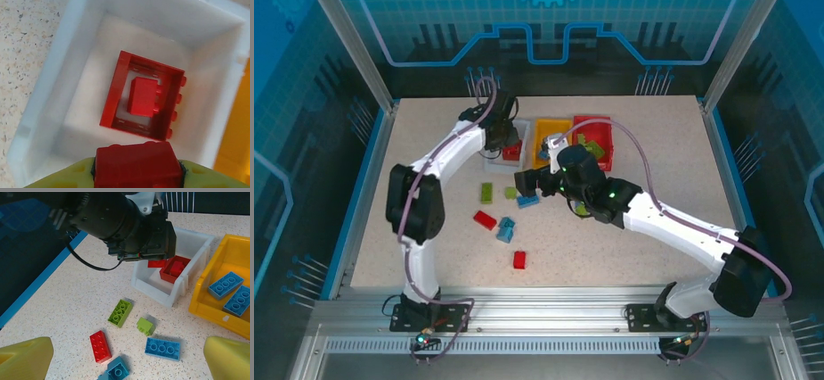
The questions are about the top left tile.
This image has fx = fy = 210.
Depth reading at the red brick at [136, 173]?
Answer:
68 mm
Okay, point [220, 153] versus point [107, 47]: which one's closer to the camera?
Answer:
point [220, 153]
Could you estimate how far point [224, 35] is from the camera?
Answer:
153 mm
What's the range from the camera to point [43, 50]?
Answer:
199 mm
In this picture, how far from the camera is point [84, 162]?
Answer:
84 mm
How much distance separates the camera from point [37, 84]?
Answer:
122 mm
